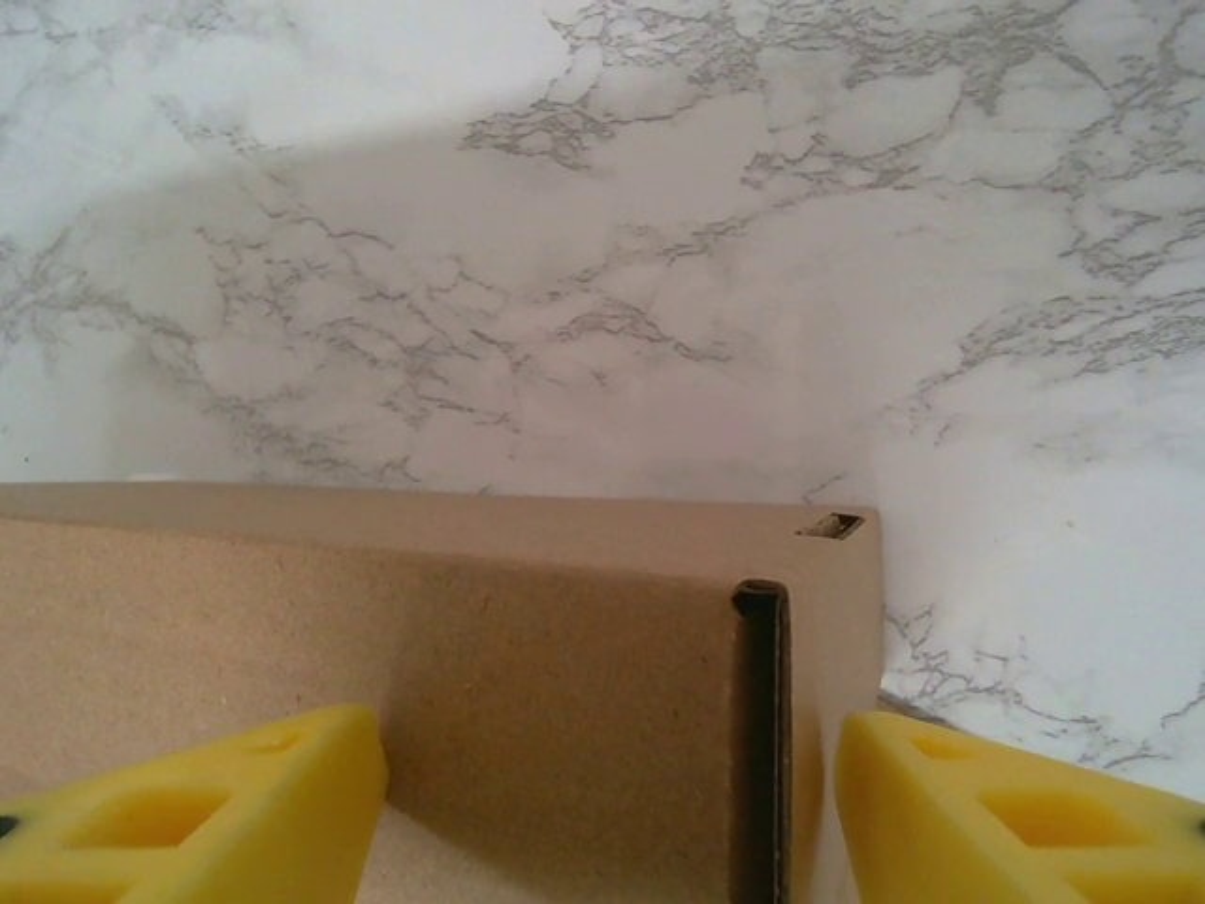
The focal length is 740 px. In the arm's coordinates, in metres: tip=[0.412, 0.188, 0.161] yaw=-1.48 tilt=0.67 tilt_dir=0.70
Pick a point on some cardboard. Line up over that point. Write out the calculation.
Cardboard: pixel (612, 686)
Where the gripper would land: (606, 744)
Gap right in the image ≈ 0.005 m
Gap up in the image ≈ 0.010 m
Image right, in the arm's axes = (cos(yaw), sin(yaw)) = (cos(-1.48), sin(-1.48)) = (0.091, -0.996)
Image up, in the arm's axes = (-sin(yaw), cos(yaw)) = (0.996, 0.091)
Move = gap right · image right + gap up · image up = 0.005 · (0.091, -0.996) + 0.010 · (0.996, 0.091) = (0.010, -0.004) m
Goal = tip + move = (0.412, 0.188) + (0.010, -0.004) = (0.422, 0.184) m
Length of the move = √(0.010² + (-0.004)²) = 0.011 m
Lined up already (within 0.02 m)? 0.011 < 0.02, so yes
